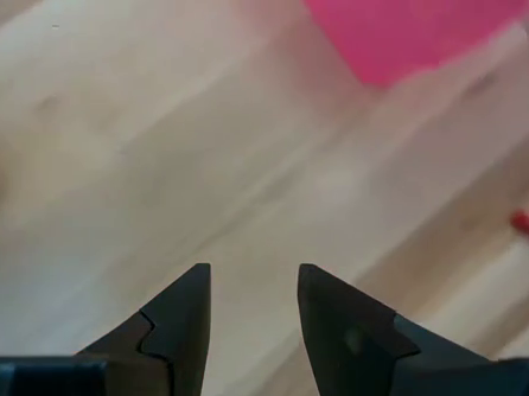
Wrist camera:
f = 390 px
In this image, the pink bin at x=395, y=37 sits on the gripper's right.
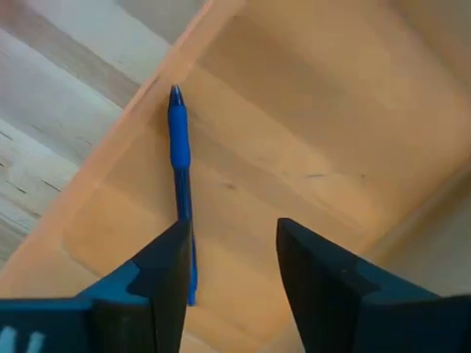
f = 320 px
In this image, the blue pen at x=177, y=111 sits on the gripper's left.
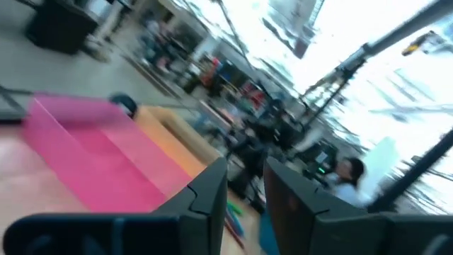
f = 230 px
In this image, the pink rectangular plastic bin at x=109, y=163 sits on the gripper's left.
